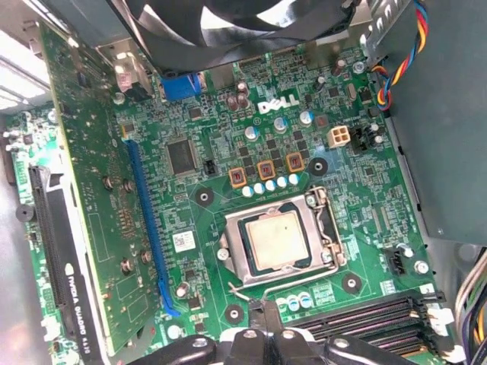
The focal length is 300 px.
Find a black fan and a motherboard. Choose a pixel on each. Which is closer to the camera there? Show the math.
Black fan: at (183, 39), depth ≈ 13.3 cm
Motherboard: at (227, 197), depth ≈ 19.4 cm
Comparison: 13.3 < 19.4
Answer: black fan
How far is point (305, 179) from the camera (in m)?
0.192
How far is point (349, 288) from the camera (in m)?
0.186
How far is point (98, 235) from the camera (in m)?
0.129
